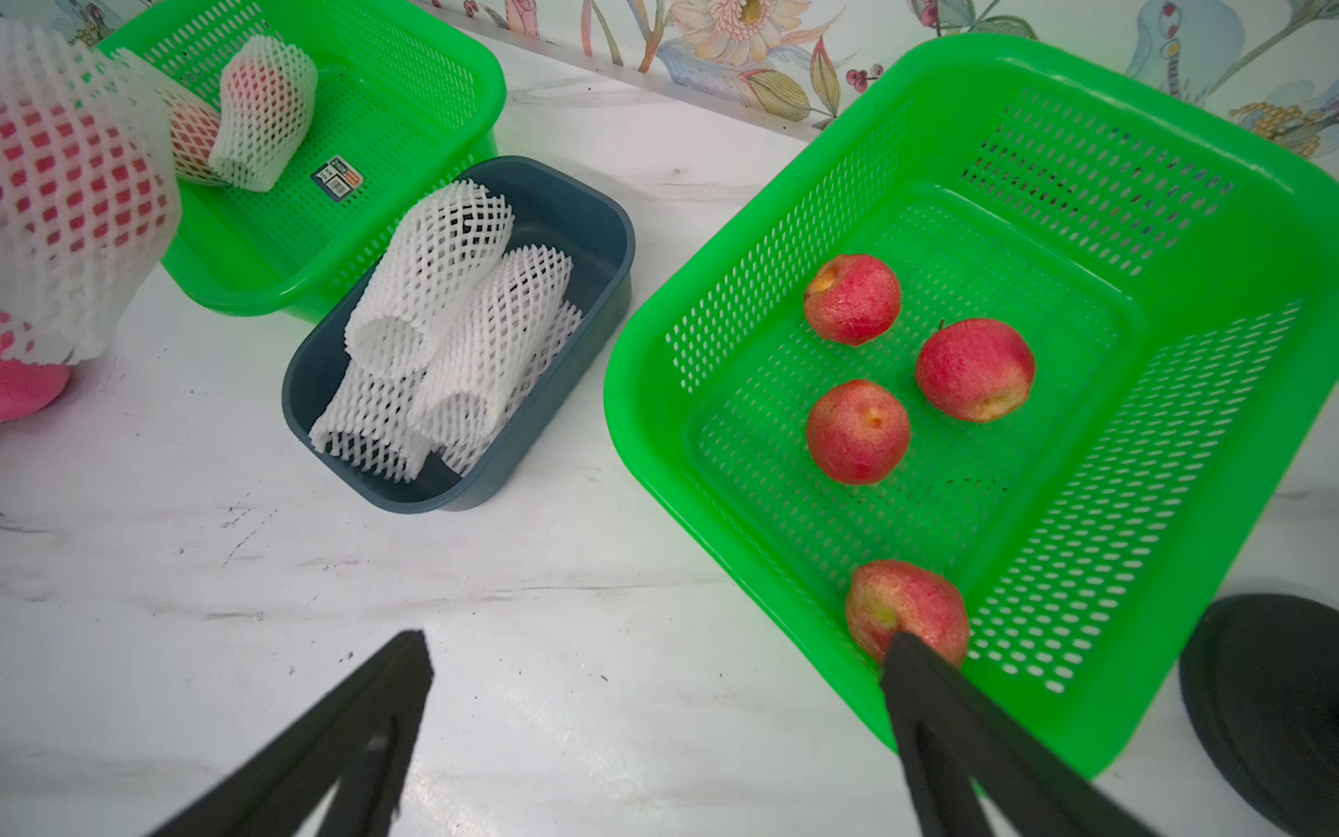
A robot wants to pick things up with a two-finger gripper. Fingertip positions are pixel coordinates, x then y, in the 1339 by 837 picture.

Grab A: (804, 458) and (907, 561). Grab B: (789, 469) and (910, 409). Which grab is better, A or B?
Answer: B

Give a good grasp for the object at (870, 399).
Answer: [[802, 396], [902, 485]]

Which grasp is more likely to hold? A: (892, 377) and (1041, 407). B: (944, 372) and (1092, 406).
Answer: A

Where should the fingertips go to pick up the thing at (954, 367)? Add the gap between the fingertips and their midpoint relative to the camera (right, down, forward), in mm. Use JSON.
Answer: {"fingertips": [[914, 331], [1021, 430]], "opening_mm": 83, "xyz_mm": [198, -14, 298]}

